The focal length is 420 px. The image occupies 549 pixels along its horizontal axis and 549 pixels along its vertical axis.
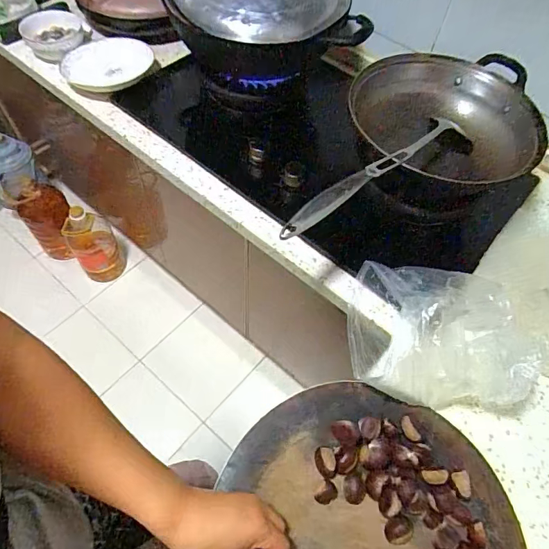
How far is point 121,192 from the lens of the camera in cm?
171.9

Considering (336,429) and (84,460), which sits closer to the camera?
(84,460)

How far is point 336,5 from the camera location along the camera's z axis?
29.94 inches

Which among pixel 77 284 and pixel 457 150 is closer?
pixel 457 150

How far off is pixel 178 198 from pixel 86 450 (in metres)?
1.43

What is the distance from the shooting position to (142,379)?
139.1cm

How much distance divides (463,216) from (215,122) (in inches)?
23.75

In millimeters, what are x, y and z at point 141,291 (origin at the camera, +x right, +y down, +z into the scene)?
(-488, 64, 1555)

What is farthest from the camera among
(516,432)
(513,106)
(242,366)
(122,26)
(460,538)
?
(242,366)

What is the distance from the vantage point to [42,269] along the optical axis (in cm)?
159.2

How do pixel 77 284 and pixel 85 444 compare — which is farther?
pixel 77 284

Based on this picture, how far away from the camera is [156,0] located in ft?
2.98

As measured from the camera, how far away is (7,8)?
3.299 ft

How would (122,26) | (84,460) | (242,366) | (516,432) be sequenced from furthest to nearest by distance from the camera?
(242,366), (122,26), (516,432), (84,460)

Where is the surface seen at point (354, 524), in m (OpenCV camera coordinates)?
(0.093, 0.292, 0.492)

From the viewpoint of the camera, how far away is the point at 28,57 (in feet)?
3.12

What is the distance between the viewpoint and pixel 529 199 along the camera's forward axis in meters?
0.82

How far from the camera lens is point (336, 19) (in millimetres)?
763

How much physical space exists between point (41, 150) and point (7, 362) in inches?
64.51

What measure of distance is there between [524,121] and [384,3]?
2.281 feet

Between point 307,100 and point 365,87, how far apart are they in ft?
0.42

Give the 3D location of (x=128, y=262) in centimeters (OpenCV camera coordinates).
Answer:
(-55.1, -4.7, 158.8)

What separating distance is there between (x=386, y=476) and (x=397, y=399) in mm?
99
